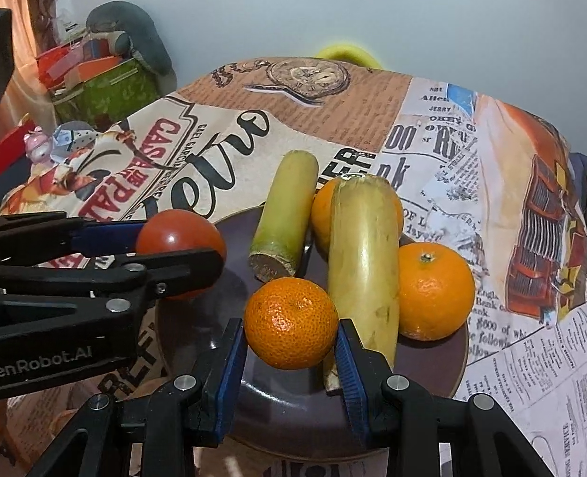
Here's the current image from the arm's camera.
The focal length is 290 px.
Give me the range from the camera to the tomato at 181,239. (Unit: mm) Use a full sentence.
The tomato at 181,239 sits 129 mm from the camera.

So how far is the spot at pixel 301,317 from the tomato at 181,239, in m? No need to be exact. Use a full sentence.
distance from the spot at pixel 301,317 to the tomato at 181,239 is roughly 0.07 m

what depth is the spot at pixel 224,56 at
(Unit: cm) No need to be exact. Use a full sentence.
From the viewpoint of this photo, the spot at pixel 224,56 is 114 cm away.

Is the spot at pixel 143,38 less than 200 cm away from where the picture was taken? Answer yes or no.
yes

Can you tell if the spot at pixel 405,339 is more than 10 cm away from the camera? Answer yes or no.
yes

